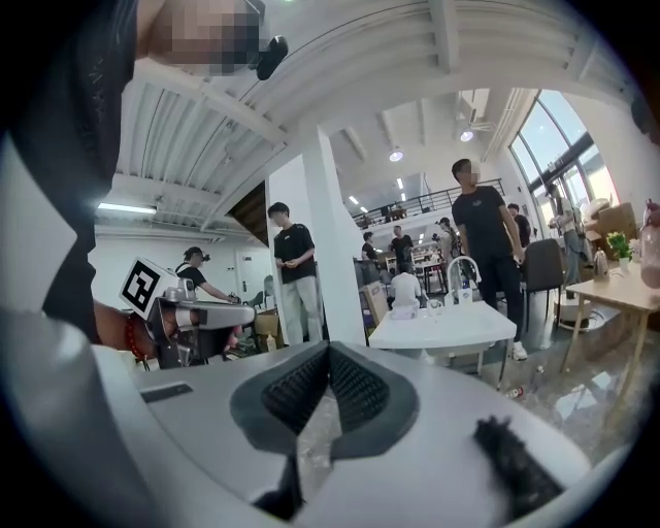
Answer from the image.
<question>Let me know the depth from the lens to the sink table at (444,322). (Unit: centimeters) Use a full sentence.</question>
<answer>In this image, the depth of the sink table at (444,322) is roughly 78.2cm.</answer>
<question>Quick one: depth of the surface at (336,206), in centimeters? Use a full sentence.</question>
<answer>The distance between the lens and the surface at (336,206) is 125.0cm.</answer>
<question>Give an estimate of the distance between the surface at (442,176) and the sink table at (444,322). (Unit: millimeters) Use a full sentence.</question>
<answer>As the crow flies, the surface at (442,176) to the sink table at (444,322) is 7178mm.</answer>
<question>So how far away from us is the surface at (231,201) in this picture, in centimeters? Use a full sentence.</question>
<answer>Looking through the camera, the surface at (231,201) is about 228.3cm away.</answer>
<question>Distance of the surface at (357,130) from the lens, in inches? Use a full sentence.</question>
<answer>Relative to the camera, the surface at (357,130) sits at a depth of 176.5in.</answer>
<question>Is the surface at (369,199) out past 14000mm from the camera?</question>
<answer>No</answer>
